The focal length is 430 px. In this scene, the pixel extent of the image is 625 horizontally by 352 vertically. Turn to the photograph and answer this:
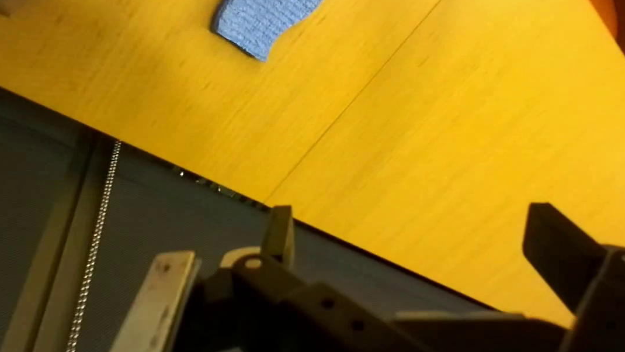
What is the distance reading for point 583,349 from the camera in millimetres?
81

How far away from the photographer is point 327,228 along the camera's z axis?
63.9cm

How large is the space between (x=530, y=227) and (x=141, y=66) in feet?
1.328

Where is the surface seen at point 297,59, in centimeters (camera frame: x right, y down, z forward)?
(-1.7, -12.9, 47.5)

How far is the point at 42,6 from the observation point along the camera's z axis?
0.397 m

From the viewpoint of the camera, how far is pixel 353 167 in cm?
57.9

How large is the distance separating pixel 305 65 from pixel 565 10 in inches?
13.01

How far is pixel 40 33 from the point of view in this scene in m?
0.409

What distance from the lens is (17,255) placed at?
415mm

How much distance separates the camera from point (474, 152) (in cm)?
60.7

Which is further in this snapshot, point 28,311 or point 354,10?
point 354,10

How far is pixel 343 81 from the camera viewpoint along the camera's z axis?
503 mm

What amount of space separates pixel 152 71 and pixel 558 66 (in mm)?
503

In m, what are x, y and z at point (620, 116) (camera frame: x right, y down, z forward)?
(0.466, -0.090, 0.627)

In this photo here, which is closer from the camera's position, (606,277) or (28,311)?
(606,277)

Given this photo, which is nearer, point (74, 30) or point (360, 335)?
point (360, 335)

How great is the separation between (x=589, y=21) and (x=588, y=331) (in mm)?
576
